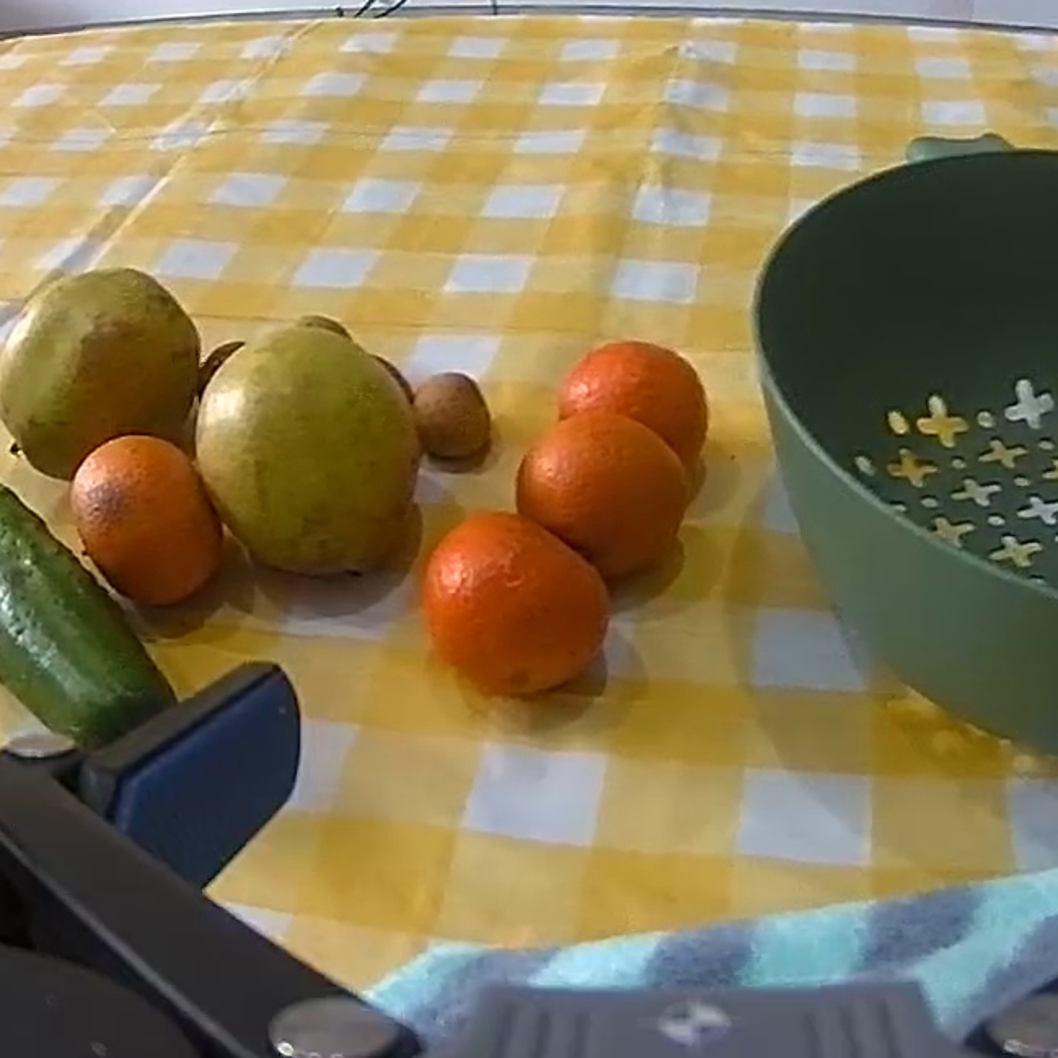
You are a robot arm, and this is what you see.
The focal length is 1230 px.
To line the cucumber up vertically with the tangerine at (x=512, y=610) in the picture, must the cucumber slide to the right?
Answer:
yes
Answer false or true: the tangerine at (x=512, y=610) is to the left of the cucumber.
Answer:
false
